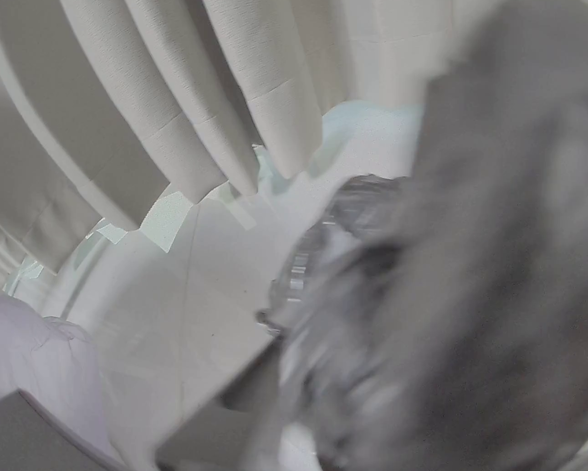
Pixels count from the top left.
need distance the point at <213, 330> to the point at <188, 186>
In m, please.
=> 0.133 meters
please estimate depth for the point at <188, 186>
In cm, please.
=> 22.5 centimeters
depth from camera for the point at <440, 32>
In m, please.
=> 0.154 meters
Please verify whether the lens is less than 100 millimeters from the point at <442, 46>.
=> no
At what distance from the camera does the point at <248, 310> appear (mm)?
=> 180 millimeters
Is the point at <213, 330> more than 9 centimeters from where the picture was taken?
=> yes
